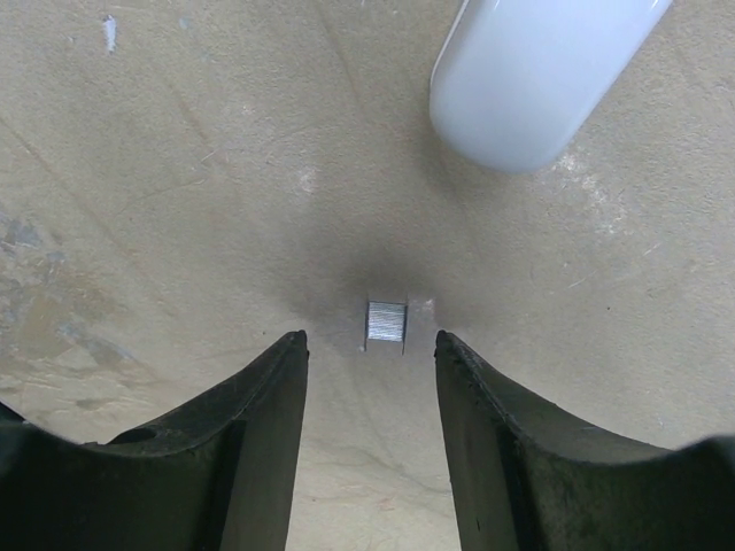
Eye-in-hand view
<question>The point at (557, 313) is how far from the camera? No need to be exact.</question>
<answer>Approx. 15 centimeters</answer>
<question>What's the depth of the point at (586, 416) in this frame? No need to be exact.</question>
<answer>Approx. 17 centimeters</answer>
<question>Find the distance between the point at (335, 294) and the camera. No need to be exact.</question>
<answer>Approx. 16 centimeters</answer>
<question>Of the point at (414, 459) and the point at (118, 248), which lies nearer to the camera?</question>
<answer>The point at (118, 248)</answer>
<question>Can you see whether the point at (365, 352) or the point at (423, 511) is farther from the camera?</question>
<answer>The point at (423, 511)</answer>
